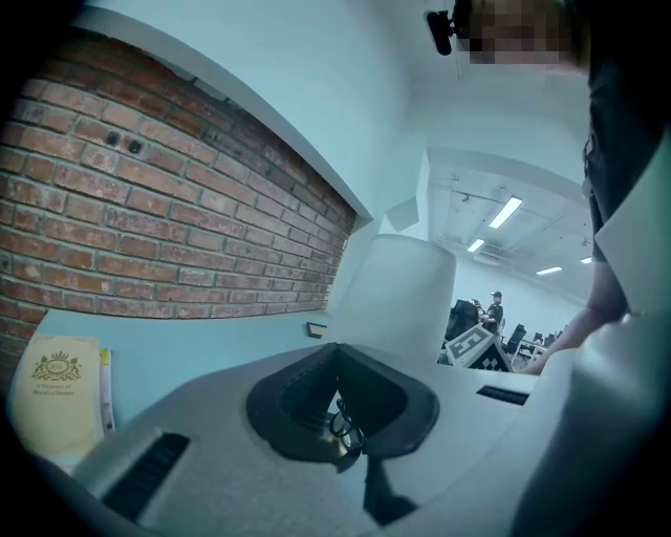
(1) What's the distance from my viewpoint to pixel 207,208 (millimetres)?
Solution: It's about 377 millimetres away.
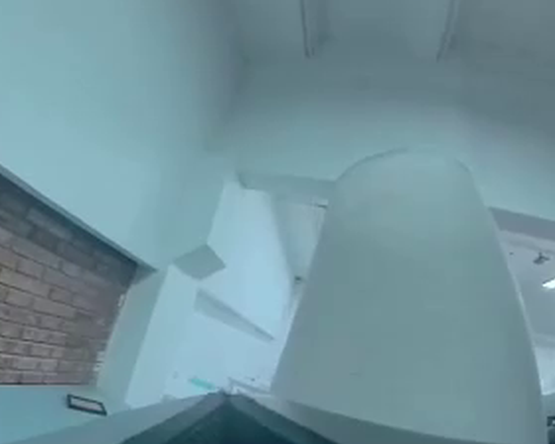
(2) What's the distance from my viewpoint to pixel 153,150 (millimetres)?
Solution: It's about 1282 millimetres away.
